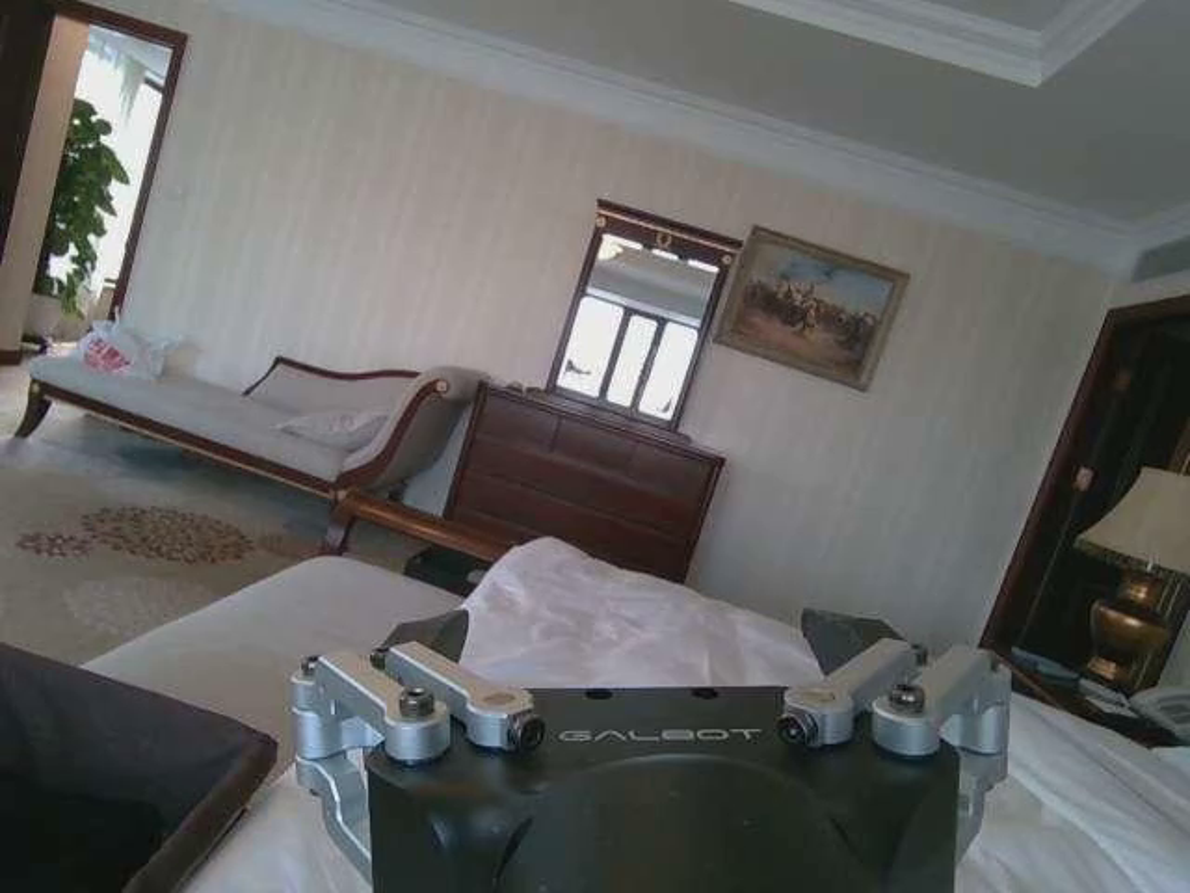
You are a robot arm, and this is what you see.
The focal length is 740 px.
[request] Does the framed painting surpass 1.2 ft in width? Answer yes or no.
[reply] Yes
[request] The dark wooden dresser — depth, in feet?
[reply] 10.6 ft
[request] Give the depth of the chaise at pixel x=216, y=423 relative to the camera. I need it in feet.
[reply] 10.1 ft
